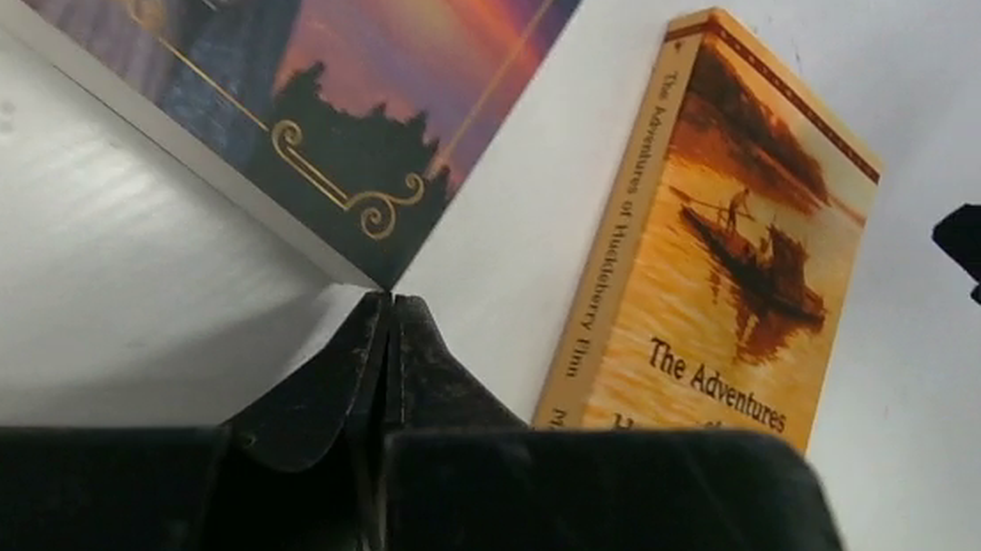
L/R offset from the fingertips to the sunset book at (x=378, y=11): 0.2 centimeters left
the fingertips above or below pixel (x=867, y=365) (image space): above
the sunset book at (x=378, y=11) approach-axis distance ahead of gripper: 4.0 centimeters
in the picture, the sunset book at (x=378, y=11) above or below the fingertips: above
